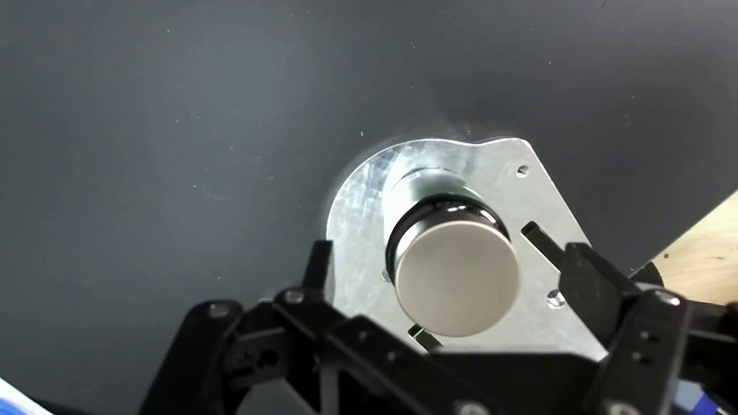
Prompt: Estimate how far from the lens the spot at [262, 237] is.
a. 0.164 metres
b. 0.462 metres
c. 0.232 metres
d. 0.327 metres
Response: d. 0.327 metres

Prompt: How far back from the lens is the silvery metal plate at [363, 230]?
a. 0.639 metres
b. 0.303 metres
Response: b. 0.303 metres

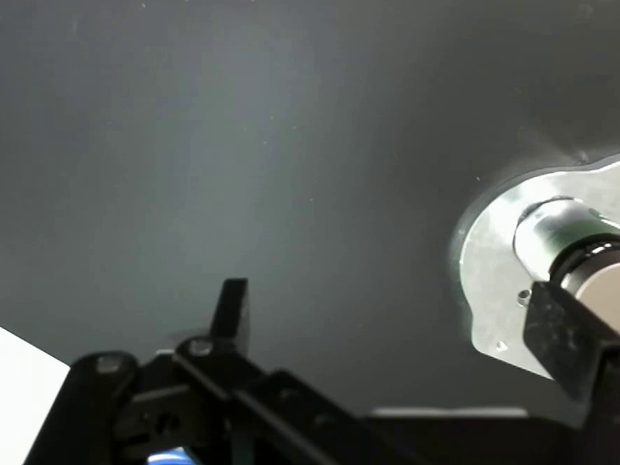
Prompt: Estimate how far from the lens the plate at [492, 266] is.
a. 0.166 metres
b. 0.261 metres
c. 0.106 metres
d. 0.411 metres
Response: d. 0.411 metres

Prompt: How far back from the lens is the spot at [454, 246]?
a. 0.429 metres
b. 1.194 metres
c. 0.716 metres
d. 1.991 metres
Response: a. 0.429 metres

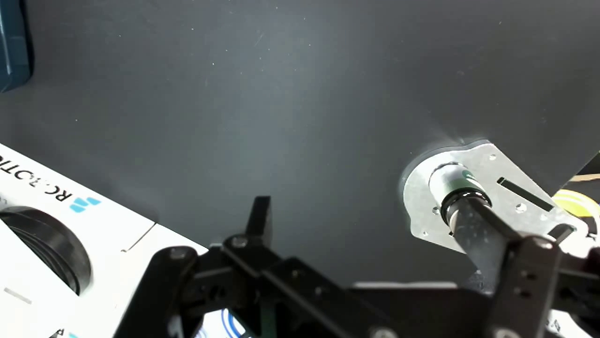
Prompt: Estimate how far from the lens the spot at [320, 170] is.
a. 0.577 metres
b. 0.336 metres
Response: a. 0.577 metres

Prompt: How far back from the lens is the bottle at [451, 180]?
a. 0.288 metres
b. 0.472 metres
Response: b. 0.472 metres

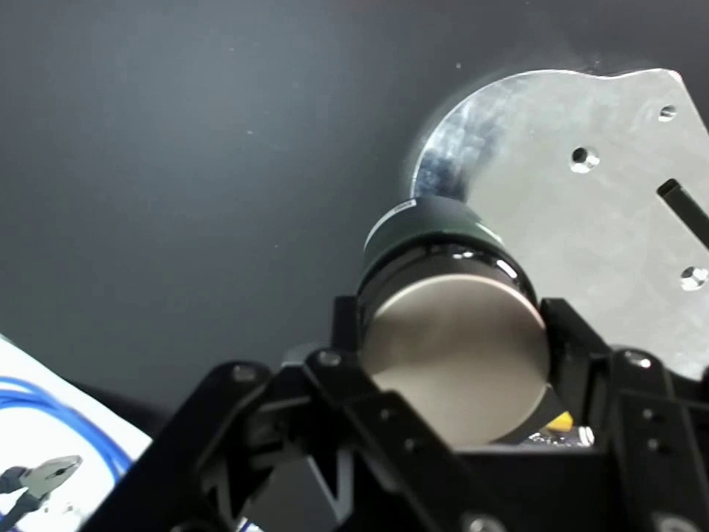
Prompt: Estimate how far from the lens the spot at [458, 327] is.
a. 0.072 metres
b. 0.153 metres
Response: b. 0.153 metres

Prompt: How far back from the lens is the plate at [625, 230]?
a. 0.209 metres
b. 0.315 metres
Response: b. 0.315 metres

